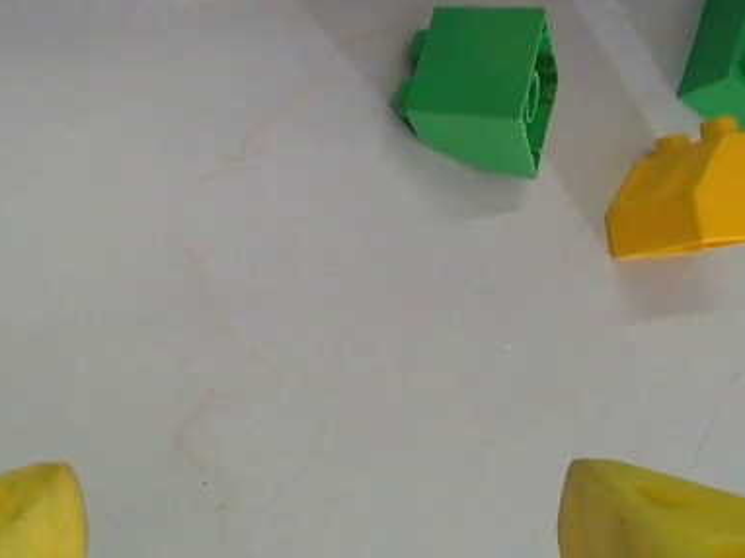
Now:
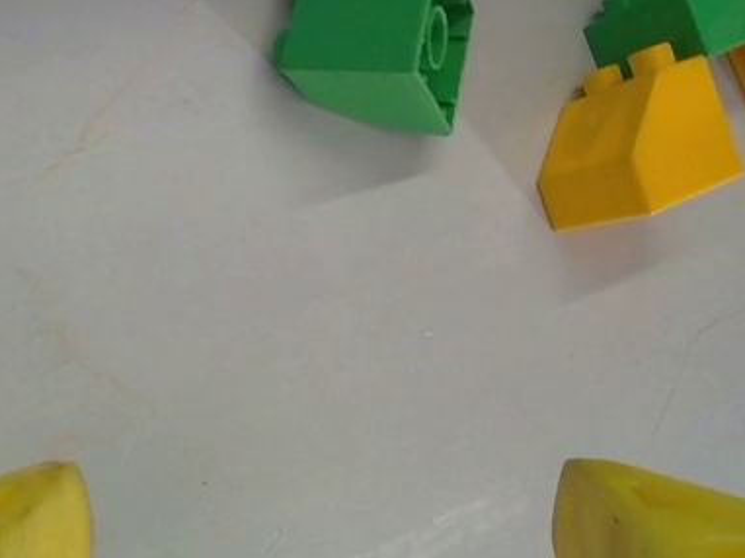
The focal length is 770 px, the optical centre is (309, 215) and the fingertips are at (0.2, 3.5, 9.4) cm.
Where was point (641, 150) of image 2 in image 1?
[701, 189]
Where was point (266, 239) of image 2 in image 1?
[380, 250]
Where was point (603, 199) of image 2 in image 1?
[662, 228]
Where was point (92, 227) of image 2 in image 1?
[245, 224]
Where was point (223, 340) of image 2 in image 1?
[341, 332]
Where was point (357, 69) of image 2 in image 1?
[472, 114]
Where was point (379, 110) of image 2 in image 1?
[479, 153]
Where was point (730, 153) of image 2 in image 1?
out of view
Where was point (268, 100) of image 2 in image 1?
[388, 137]
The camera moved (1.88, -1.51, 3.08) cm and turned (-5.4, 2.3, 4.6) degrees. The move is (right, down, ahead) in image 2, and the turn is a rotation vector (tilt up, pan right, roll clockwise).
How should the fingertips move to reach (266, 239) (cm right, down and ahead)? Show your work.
In image 1: (380, 250)
Lens distortion: small
Corrected for the turn = (380, 250) rotated by (5.4, -2.3, -4.6) degrees = (349, 173)
Parallax in x = 349 - 266 = 83 px
Pixels from centre = 349 - 309 = 40 px
Depth = (focal length * move right - pixels from centre * move ahead) / parallax = (770 * 1.88 - 40 * 3.08) / 83 = (1447.6 - 123.2) / 83 = 1324.4 / 83 = 16.0 cm
Right of the camera = (x - centre x) * depth / focal length = (266 - 309) * 16.0 / 770 = -0.9 cm
Down from the camera = (y - centre y) * depth / focal length = (239 - 215) * 16.0 / 770 = 0.5 cm
From the fingertips = (right, down, depth) - fingertips = (-0.9, 0.5, 16.0) - (0.2, 3.5, 9.4) = (-1.1, -3.0, 6.6) cm
If I closed now, would that point be between the fingertips? no
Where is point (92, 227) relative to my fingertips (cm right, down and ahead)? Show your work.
In image 1: (245, 224)
Lens distortion: small
Corrected for the turn = (245, 224) rotated by (5.4, -2.3, -4.6) degrees = (212, 158)
Parallax in x = 212 - 92 = 120 px
Pixels from centre = 212 - 309 = -97 px
Depth = (focal length * move right - pixels from centre * move ahead) / parallax = (770 * 1.88 - (-97) * 3.08) / 120 = (1447.6 - (-298.76)) / 120 = 1746.36 / 120 = 14.6 cm
Right of the camera = (x - centre x) * depth / focal length = (92 - 309) * 14.6 / 770 = -4.1 cm
Down from the camera = (y - centre y) * depth / focal length = (227 - 215) * 14.6 / 770 = 0.2 cm
From the fingertips = (right, down, depth) - fingertips = (-4.1, 0.2, 14.6) - (0.2, 3.5, 9.4) = (-4.3, -3.3, 5.2) cm
If I closed now, would that point be between the fingertips? no
